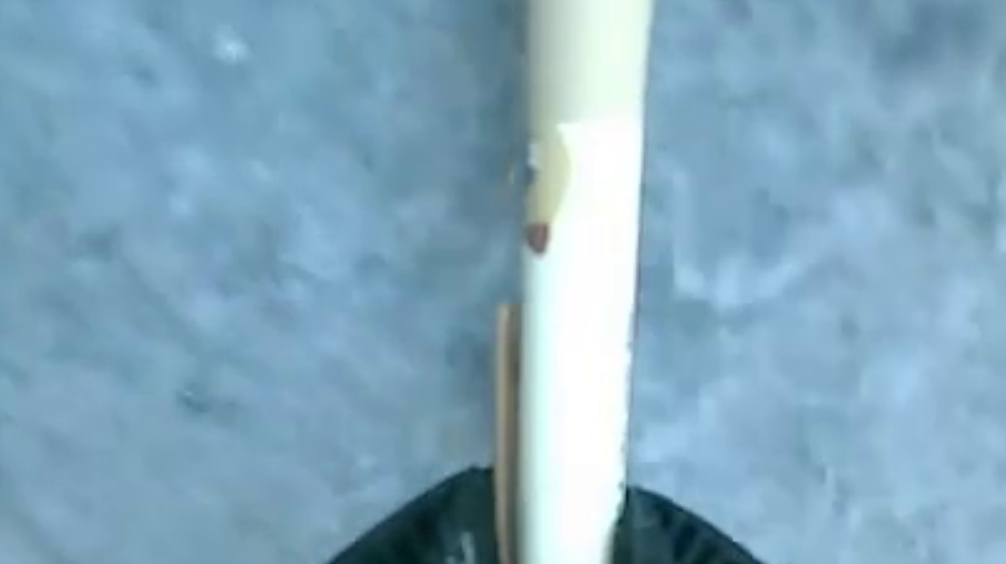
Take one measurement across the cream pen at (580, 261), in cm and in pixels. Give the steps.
Real size ~ 1.1 cm
Endpoints: (523, 258), (637, 265)
Size in the image = sqrt((637 - 523)**2 + (265 - 258)**2) = 114 px
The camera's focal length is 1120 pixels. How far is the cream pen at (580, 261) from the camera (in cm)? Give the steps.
Distance = focal length * real size / size in the image = 1120 * 1.1 / 114 = 10.8 cm
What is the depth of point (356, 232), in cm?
12.4
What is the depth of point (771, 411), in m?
0.132
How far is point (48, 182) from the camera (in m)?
0.122
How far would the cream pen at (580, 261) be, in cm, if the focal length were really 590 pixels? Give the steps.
Distance = focal length * real size / size in the image = 590 * 1.1 / 114 = 5.7 cm
